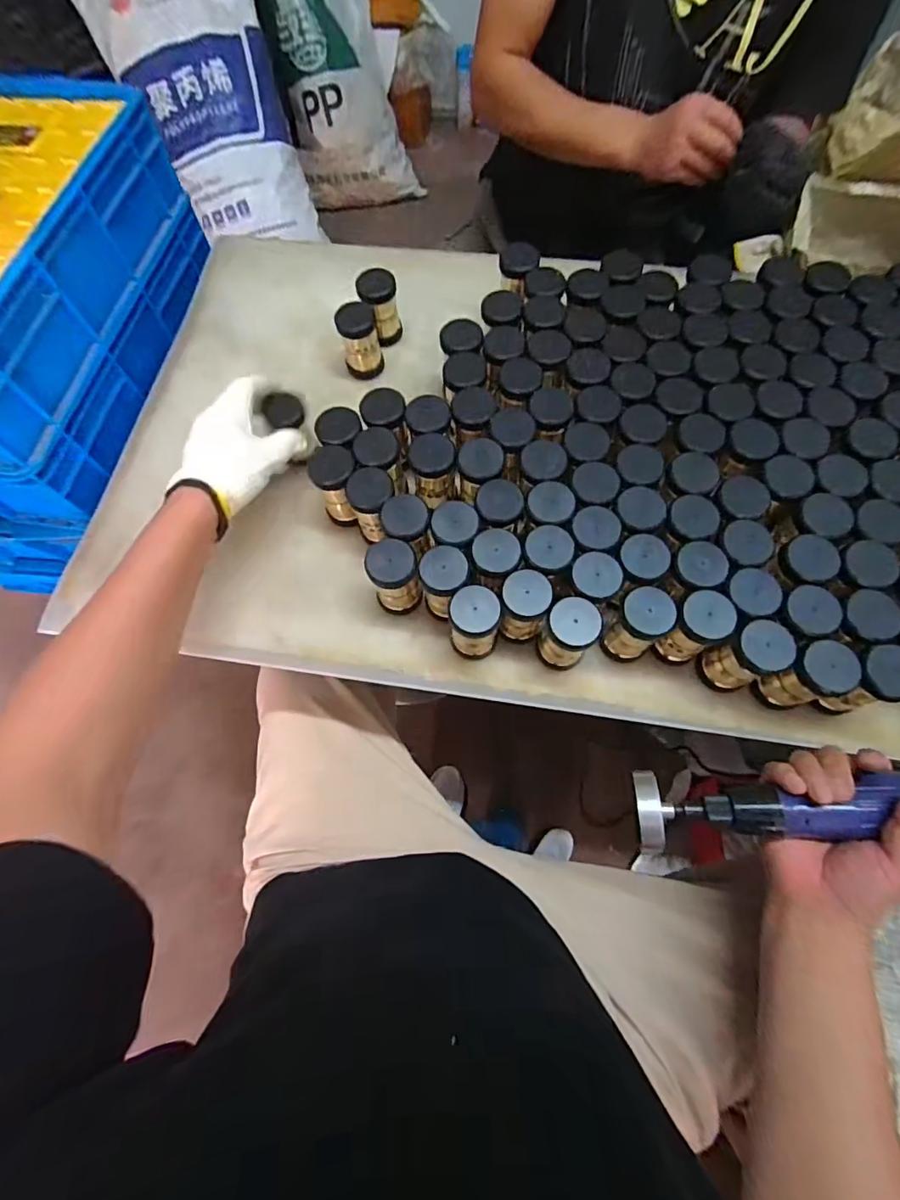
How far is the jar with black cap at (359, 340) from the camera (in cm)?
59.8
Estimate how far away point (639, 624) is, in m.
0.436
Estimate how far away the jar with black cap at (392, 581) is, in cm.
48.3
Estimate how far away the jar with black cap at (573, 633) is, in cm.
45.5
